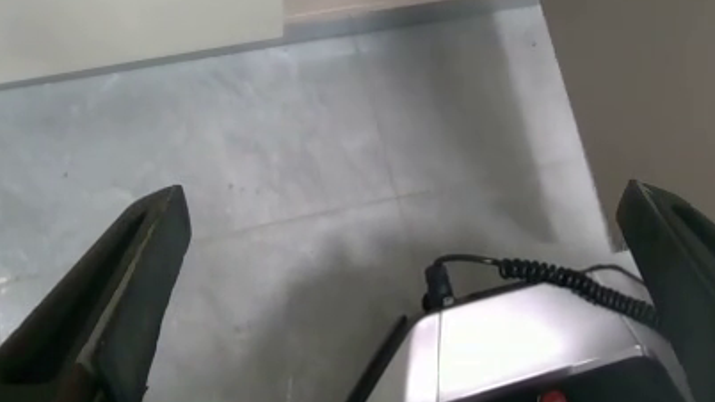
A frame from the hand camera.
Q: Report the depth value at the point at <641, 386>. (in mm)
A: Depth: 584mm.
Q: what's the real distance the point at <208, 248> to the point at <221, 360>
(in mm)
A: My estimate is 155mm.
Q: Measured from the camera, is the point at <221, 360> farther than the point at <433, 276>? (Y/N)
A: Y.
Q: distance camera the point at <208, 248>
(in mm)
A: Somewhere near 813mm.
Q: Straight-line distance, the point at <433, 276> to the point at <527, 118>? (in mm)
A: It's about 414mm.
